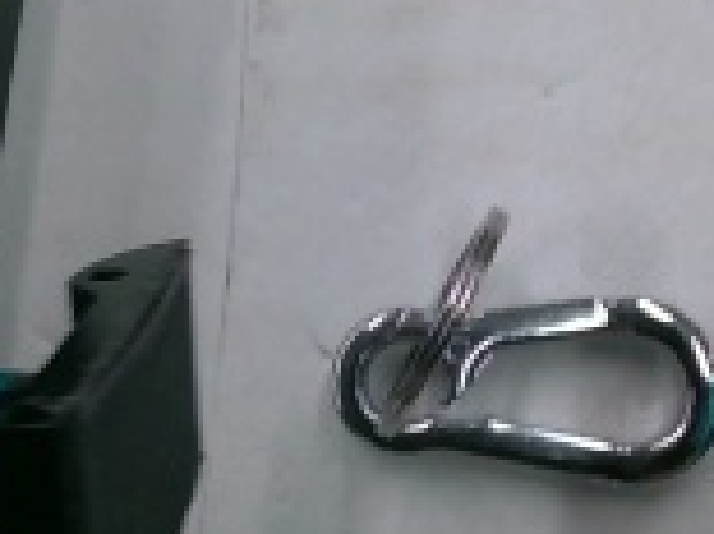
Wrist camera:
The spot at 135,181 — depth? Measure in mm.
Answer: About 141 mm.
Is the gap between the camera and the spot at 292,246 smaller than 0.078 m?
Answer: No.
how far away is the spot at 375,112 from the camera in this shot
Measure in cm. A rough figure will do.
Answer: Estimated at 14 cm.
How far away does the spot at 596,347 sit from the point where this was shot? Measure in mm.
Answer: Approximately 128 mm.
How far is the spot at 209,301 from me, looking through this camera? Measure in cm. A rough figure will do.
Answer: Roughly 14 cm from the viewpoint.
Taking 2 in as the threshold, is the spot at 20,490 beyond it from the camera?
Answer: Yes.
